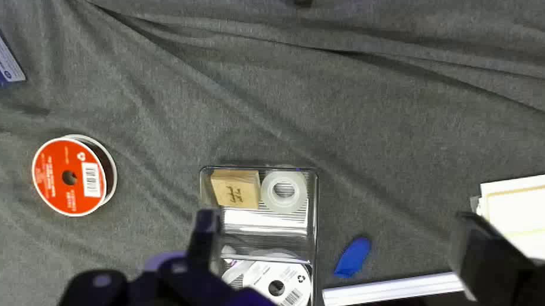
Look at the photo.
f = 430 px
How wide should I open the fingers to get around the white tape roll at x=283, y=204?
approx. 5.3cm
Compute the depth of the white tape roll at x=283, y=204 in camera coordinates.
approx. 51.1cm
